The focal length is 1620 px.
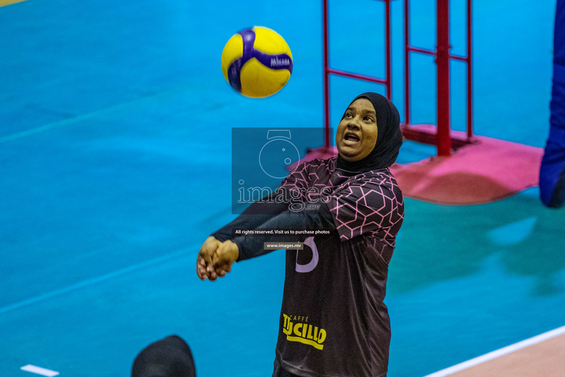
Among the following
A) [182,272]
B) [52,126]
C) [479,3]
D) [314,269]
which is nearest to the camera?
[314,269]

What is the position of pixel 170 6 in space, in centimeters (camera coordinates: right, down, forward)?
(-223, -361, 3216)

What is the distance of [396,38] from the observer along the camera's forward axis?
2767 cm

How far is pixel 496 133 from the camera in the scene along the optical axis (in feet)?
65.4

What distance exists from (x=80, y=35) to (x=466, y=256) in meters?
15.9

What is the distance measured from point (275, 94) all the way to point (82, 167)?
186 inches

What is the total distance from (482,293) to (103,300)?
3.20 meters

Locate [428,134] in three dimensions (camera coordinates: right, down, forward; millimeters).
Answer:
(1728, -637, 19141)

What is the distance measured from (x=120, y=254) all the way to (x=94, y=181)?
3383mm

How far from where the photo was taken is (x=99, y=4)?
32531 mm

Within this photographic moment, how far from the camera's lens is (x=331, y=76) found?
1005 inches

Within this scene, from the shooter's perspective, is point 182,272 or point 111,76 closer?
point 182,272

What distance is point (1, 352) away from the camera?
1237 centimetres

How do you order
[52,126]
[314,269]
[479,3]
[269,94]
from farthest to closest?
[479,3] > [52,126] > [269,94] > [314,269]

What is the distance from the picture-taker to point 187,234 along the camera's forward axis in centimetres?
1595

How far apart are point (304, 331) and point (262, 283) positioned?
6902 millimetres

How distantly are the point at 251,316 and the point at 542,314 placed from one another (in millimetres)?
2316

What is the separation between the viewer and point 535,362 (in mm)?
11117

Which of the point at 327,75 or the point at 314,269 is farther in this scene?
the point at 327,75

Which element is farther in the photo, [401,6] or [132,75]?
[401,6]

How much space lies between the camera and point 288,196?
23.5ft

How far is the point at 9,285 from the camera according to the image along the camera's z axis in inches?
571

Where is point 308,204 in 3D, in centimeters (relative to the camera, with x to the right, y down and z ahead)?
(11, 6, 673)
